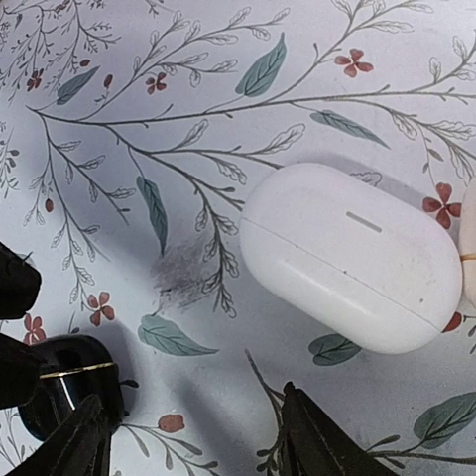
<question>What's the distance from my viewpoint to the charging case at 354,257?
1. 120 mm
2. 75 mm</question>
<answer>2. 75 mm</answer>
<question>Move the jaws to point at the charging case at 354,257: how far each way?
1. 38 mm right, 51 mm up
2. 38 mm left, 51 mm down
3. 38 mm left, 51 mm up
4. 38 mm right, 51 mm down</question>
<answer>1. 38 mm right, 51 mm up</answer>
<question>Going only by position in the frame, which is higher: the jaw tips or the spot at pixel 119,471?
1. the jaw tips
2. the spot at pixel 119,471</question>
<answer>1. the jaw tips</answer>
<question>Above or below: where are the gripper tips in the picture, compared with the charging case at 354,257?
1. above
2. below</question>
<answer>2. below</answer>
